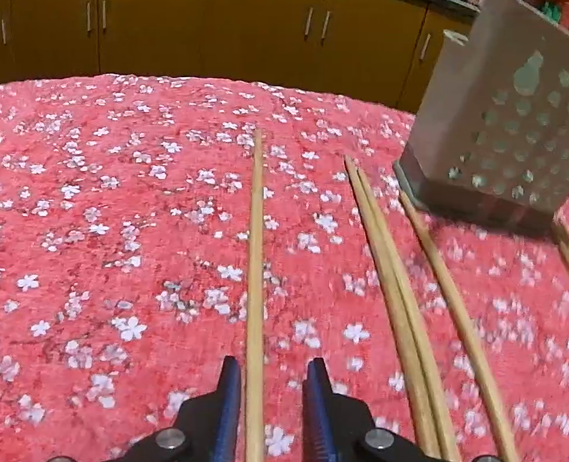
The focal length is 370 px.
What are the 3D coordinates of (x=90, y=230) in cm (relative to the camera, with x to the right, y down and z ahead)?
(-9.3, -0.3, 16.1)

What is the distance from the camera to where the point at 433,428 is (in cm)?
11.6

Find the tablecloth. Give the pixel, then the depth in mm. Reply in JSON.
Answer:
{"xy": [5, 280], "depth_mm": 131}

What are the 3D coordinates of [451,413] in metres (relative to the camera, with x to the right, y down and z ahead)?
(0.069, 0.071, 0.124)

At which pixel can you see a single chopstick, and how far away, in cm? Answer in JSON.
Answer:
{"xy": [255, 309], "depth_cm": 14.6}

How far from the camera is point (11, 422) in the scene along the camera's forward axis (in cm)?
8.9

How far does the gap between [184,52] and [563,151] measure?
1.245m

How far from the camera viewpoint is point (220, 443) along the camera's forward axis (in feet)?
0.226

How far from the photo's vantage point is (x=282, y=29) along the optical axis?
1133 mm

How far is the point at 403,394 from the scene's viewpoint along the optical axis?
0.129 m

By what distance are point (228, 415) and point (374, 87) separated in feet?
4.621

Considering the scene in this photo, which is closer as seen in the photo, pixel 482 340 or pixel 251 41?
pixel 482 340

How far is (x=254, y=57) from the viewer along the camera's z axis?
1.199 metres

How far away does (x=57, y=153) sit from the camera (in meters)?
0.204

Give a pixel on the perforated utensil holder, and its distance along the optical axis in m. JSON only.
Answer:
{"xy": [514, 129], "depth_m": 0.177}

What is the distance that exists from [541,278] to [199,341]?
21.4cm

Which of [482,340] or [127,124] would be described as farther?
[127,124]

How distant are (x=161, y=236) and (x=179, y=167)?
0.058 m

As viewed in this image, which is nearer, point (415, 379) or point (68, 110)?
point (415, 379)

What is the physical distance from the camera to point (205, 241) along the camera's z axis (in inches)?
6.65
